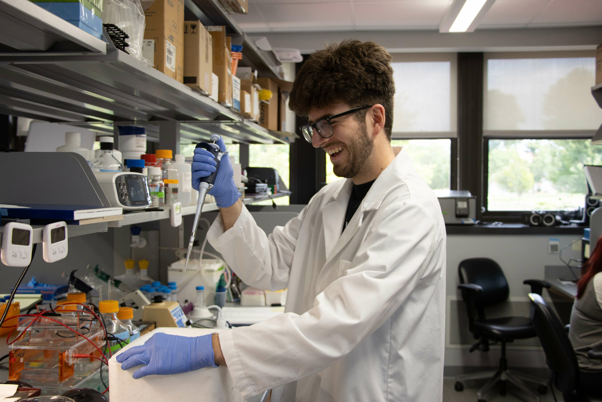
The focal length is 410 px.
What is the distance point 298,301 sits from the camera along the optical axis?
136 centimetres

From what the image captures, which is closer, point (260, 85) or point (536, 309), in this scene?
point (536, 309)

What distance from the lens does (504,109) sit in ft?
12.9

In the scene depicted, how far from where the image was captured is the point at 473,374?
10.1ft

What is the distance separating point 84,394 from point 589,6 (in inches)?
166

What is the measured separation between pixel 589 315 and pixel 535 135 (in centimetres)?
230

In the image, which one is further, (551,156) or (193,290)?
(551,156)

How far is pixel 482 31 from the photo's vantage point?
3.79 metres

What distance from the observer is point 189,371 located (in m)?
0.82

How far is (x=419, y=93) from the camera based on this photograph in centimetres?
405

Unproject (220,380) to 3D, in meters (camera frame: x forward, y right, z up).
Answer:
(0.85, -0.17, -0.38)

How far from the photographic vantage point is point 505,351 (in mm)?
3078

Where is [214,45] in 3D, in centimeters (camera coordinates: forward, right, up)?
(166, -35, 63)

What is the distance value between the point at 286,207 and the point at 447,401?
1.78 meters

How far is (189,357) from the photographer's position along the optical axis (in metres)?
0.82

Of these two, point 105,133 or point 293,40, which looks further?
point 293,40

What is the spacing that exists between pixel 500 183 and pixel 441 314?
11.0 ft

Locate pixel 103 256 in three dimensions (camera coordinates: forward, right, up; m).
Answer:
(1.80, -0.88, -0.24)

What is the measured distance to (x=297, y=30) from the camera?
3.87 m

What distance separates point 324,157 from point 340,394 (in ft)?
10.8

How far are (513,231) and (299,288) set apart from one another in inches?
105

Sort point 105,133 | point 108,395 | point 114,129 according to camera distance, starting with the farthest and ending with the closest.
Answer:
point 105,133 > point 114,129 > point 108,395

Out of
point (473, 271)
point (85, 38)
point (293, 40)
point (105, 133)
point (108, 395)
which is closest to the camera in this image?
point (85, 38)
